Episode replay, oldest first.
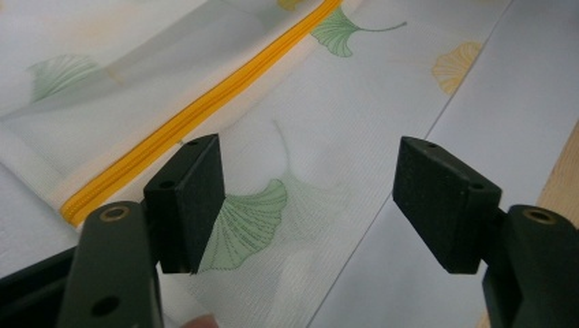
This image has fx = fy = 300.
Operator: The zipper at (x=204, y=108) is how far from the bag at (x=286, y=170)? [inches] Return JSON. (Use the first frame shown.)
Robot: {"result_in": 2.0}
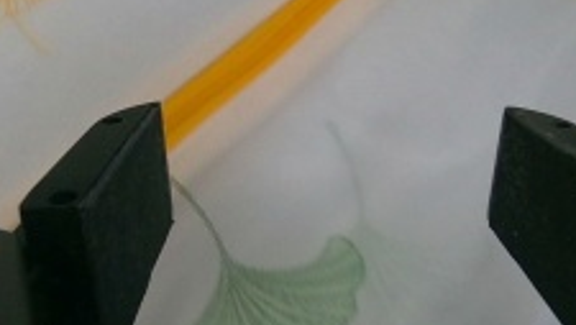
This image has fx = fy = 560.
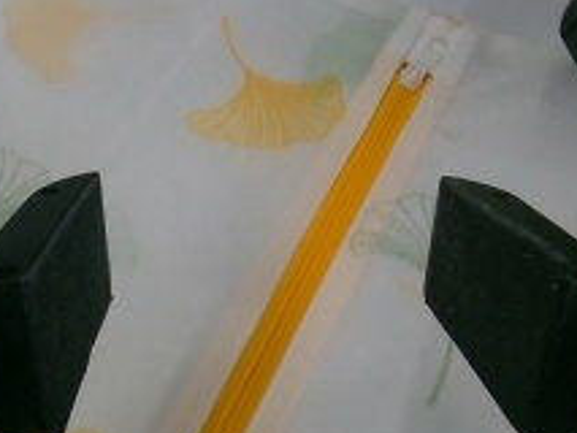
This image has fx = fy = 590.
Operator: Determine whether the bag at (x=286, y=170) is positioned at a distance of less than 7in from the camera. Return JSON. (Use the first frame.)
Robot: {"result": true}
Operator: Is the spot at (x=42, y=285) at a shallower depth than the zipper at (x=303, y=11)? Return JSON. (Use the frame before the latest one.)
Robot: {"result": true}
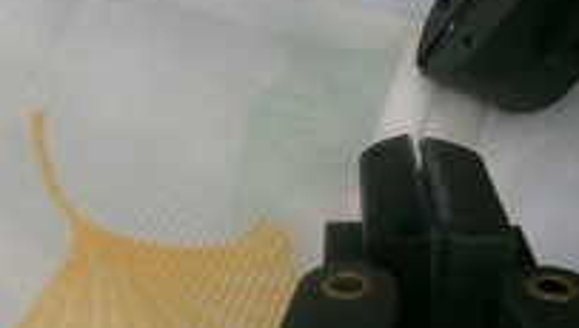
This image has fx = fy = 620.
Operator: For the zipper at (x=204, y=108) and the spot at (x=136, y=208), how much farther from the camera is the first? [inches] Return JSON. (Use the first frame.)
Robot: {"result_in": 2.9}
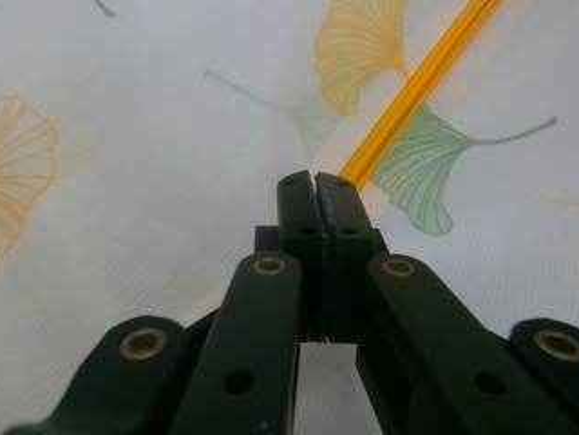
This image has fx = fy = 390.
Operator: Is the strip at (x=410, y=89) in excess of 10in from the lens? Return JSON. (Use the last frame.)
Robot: {"result": false}
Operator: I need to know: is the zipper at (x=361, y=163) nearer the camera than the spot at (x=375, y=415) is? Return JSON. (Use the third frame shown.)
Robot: {"result": false}
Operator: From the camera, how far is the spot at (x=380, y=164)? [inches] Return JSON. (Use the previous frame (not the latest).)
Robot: {"result_in": 3.5}
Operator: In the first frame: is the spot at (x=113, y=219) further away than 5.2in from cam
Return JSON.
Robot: {"result": false}
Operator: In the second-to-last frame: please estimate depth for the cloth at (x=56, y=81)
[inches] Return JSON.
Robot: {"result_in": 5.0}
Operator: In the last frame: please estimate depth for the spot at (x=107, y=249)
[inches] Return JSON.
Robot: {"result_in": 4.2}
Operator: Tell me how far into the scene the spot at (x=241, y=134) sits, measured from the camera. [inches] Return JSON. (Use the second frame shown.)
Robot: {"result_in": 5.6}
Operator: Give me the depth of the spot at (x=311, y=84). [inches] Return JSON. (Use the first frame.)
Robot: {"result_in": 6.2}
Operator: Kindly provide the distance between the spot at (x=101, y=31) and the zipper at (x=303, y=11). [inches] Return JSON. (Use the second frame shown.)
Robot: {"result_in": 2.2}
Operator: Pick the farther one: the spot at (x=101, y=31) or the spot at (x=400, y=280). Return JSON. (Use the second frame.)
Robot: {"result": "spot at (x=101, y=31)"}
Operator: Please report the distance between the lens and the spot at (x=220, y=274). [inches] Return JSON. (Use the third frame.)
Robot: {"result_in": 6.5}
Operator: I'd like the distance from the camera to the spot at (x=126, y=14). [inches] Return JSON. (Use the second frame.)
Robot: {"result_in": 6.2}
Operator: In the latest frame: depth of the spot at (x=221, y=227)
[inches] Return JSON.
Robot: {"result_in": 4.5}
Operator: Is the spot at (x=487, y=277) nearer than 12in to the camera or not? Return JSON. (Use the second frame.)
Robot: {"result": true}
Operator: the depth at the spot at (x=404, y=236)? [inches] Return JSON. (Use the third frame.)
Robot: {"result_in": 7.1}
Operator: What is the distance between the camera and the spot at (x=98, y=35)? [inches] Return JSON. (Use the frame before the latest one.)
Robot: {"result_in": 5.2}
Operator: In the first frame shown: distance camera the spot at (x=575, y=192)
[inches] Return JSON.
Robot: {"result_in": 5.6}
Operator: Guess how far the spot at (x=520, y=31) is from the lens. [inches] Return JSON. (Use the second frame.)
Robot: {"result_in": 6.3}
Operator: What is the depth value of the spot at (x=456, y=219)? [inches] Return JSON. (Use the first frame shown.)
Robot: {"result_in": 3.0}
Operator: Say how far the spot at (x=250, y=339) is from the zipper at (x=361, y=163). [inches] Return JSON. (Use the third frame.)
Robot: {"result_in": 2.7}
